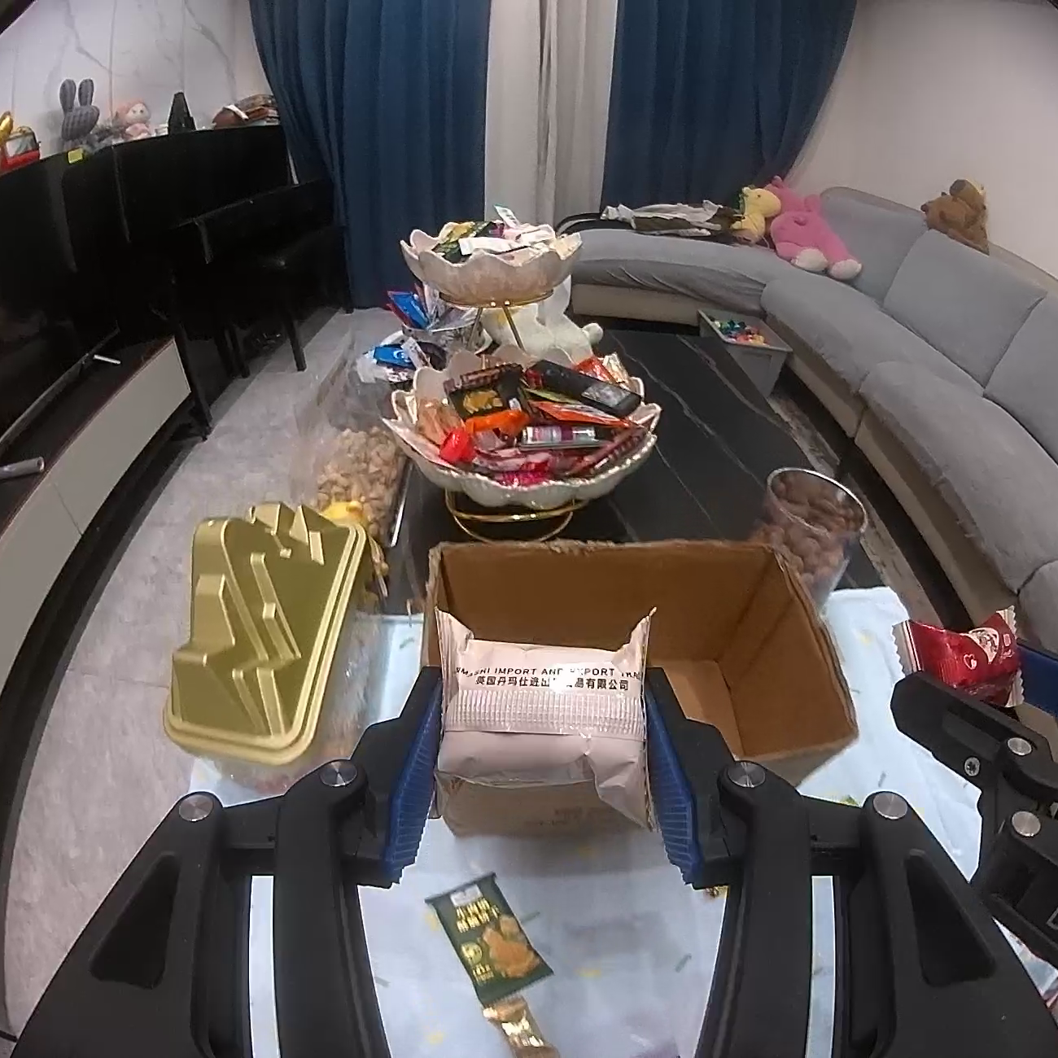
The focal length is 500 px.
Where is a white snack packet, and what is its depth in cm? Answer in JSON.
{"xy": [531, 714], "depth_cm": 9.6}
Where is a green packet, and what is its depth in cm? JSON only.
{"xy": [486, 934], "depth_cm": 25.6}
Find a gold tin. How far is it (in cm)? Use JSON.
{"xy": [277, 574], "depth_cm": 28.9}
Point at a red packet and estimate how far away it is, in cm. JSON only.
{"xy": [964, 652], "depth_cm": 10.1}
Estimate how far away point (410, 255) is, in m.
0.424
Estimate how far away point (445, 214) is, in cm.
191.6
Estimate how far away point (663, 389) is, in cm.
78.0
